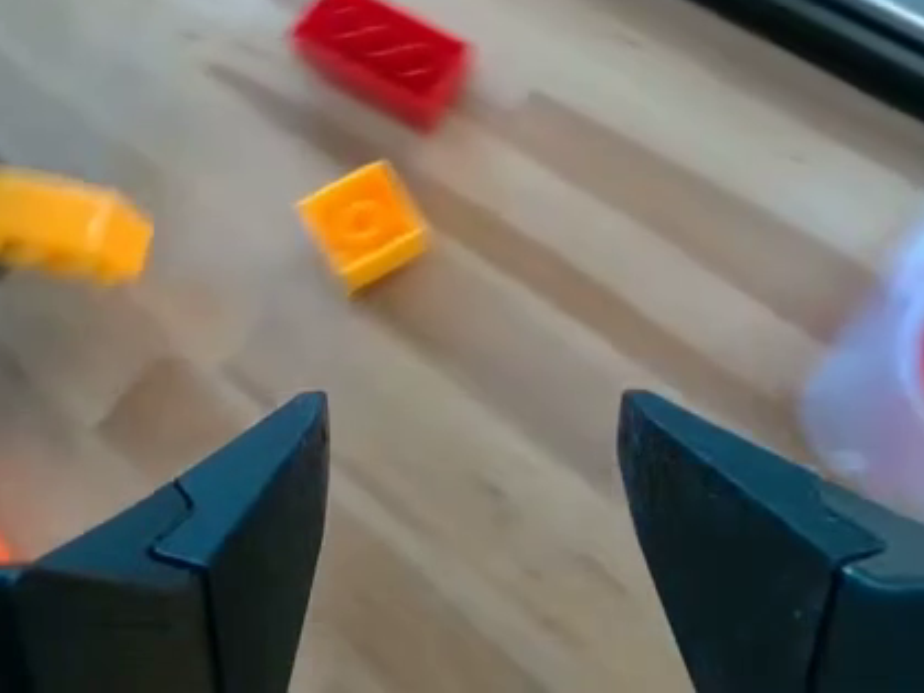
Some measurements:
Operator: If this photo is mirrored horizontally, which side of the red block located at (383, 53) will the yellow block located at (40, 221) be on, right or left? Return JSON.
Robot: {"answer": "right"}
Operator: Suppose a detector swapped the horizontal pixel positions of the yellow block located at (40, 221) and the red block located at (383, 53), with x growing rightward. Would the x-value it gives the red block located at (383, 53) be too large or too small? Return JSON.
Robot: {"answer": "too small"}
